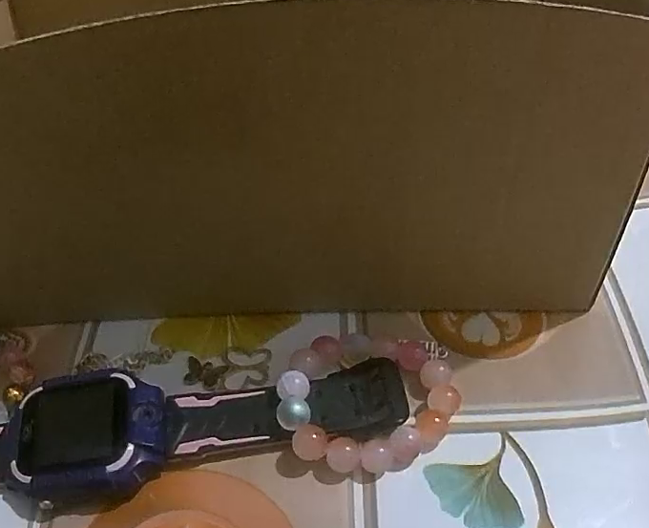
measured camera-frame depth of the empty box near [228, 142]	0.15 meters
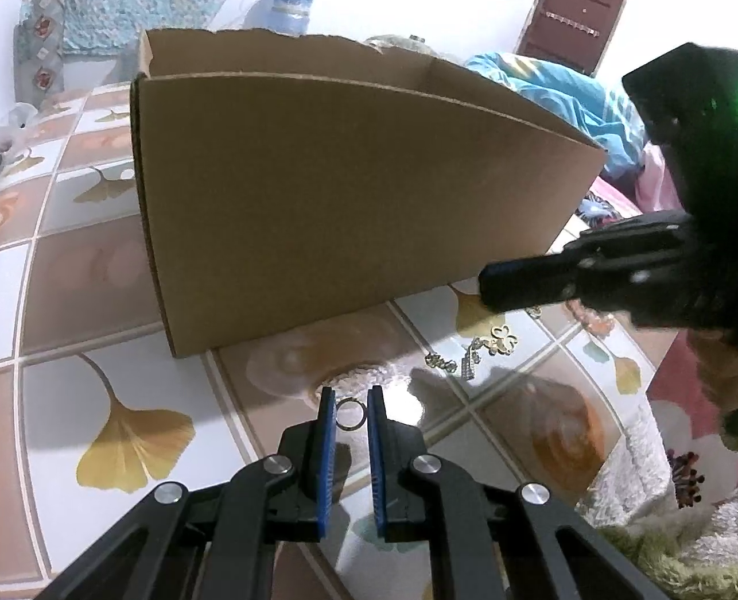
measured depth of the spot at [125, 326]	0.14 meters
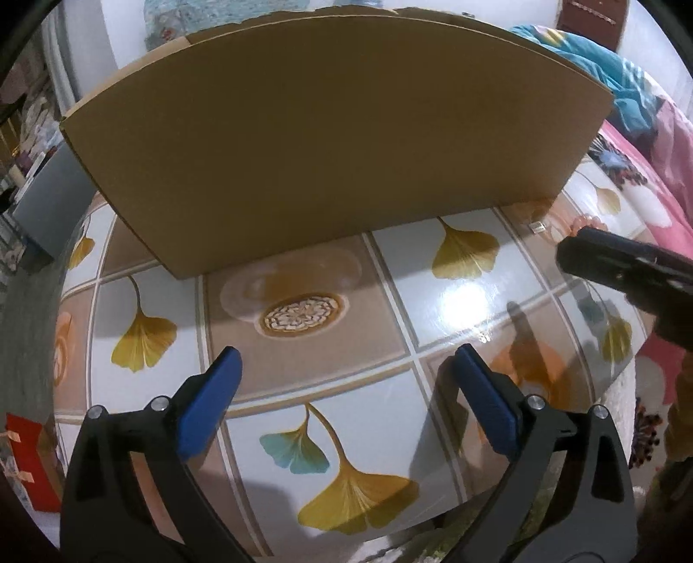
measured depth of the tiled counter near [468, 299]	0.13 meters
